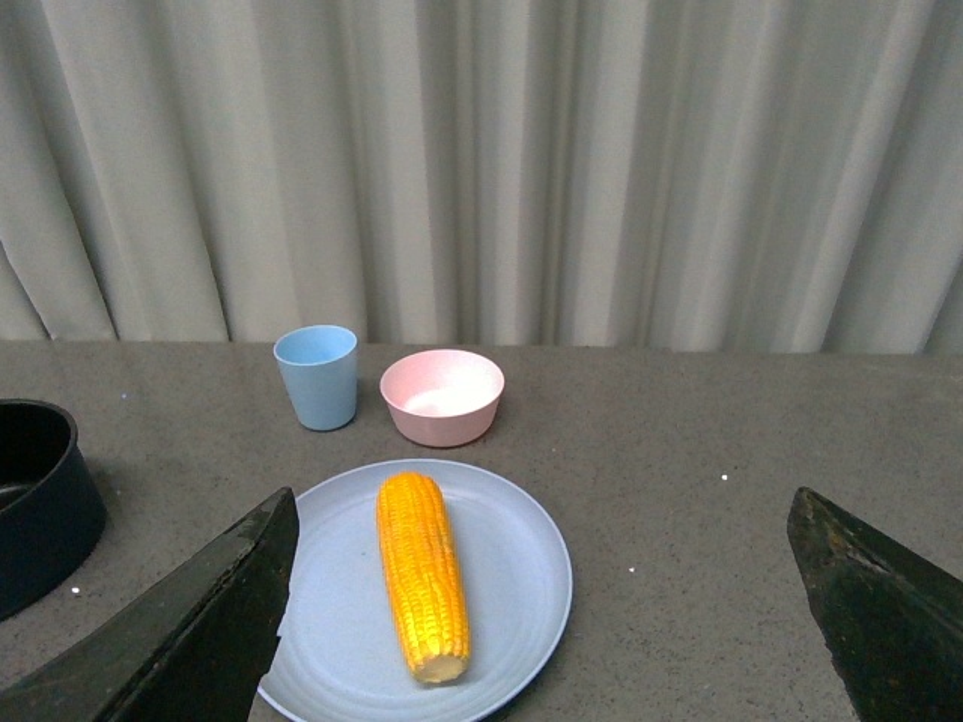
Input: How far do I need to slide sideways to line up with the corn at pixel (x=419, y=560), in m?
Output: left by 0.049 m
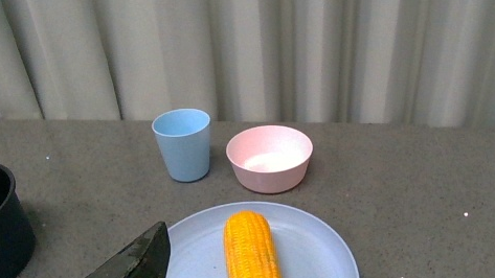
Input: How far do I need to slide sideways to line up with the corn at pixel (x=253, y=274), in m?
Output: left by 0.049 m
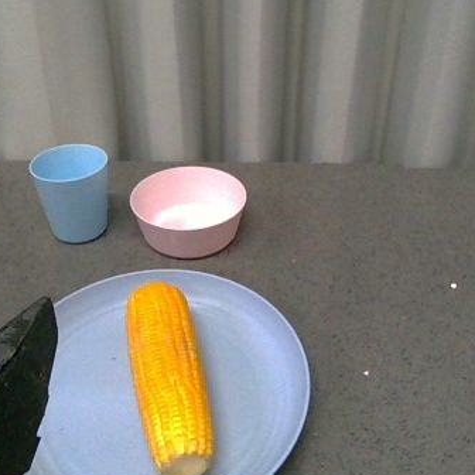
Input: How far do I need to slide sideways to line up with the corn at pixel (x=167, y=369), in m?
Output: left by 0.051 m
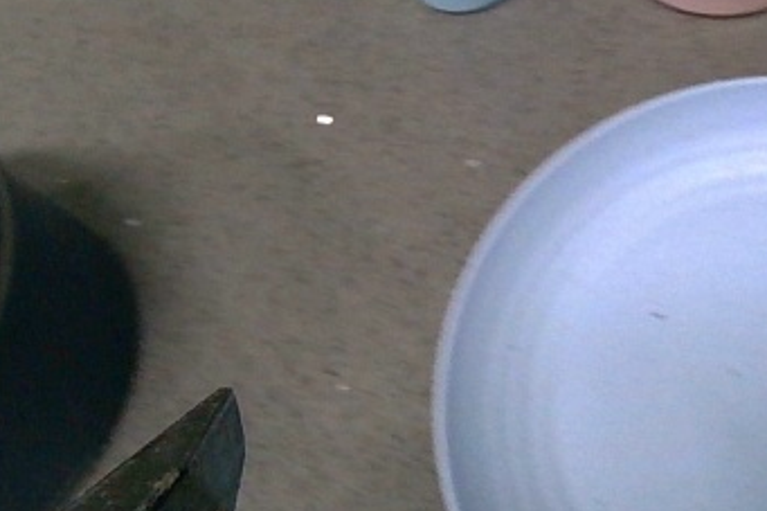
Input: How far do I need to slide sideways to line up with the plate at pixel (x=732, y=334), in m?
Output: right by 0.064 m
